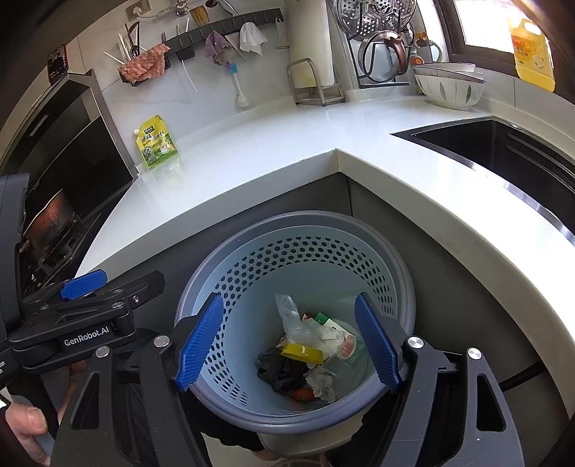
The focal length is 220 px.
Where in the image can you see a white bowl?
(449, 88)

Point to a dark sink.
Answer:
[503, 151]

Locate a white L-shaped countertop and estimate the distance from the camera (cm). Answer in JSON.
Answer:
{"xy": [273, 143], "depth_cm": 37.0}

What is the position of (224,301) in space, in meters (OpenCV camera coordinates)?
(-0.097, 0.085, 0.317)

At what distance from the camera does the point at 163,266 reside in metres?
0.298

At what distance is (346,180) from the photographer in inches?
12.97

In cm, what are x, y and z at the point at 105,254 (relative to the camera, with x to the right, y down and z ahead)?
(-29.0, 1.5, 26.2)

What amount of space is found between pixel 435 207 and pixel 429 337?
0.203m

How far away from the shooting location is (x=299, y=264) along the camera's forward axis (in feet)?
1.175

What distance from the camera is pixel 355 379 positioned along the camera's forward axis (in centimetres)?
33.1

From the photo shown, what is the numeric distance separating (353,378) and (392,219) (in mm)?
283

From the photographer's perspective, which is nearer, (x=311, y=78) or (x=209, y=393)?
(x=209, y=393)

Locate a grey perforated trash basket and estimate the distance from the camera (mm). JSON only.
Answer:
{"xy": [294, 323], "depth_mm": 380}

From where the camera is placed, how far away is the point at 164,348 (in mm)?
67

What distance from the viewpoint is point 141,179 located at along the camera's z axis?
1.894 ft

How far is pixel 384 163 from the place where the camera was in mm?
216

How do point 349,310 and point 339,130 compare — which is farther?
point 349,310

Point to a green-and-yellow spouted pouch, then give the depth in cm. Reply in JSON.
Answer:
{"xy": [156, 142], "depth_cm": 62.8}

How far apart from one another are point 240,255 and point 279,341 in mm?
221

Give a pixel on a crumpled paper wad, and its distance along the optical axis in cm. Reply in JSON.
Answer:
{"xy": [321, 382], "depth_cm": 33.0}

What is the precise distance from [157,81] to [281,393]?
0.970m

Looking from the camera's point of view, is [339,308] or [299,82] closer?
[339,308]

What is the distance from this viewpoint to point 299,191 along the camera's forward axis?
0.310 meters
